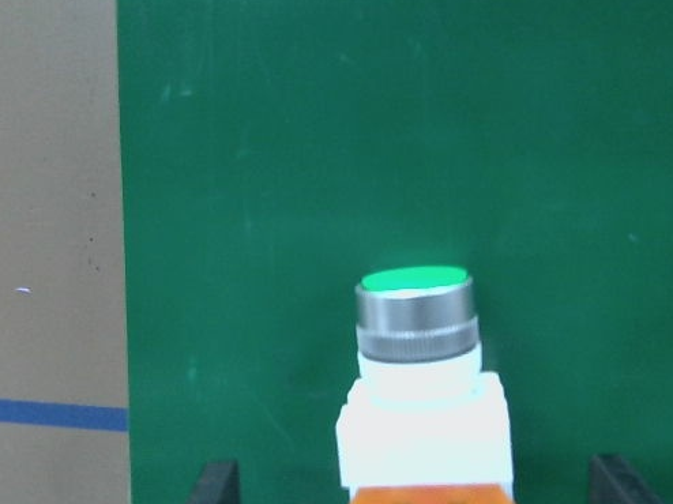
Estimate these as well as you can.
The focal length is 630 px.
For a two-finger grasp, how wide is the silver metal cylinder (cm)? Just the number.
2.6

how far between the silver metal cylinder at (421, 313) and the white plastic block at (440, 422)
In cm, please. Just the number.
2.3

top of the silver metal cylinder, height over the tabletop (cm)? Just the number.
2.0

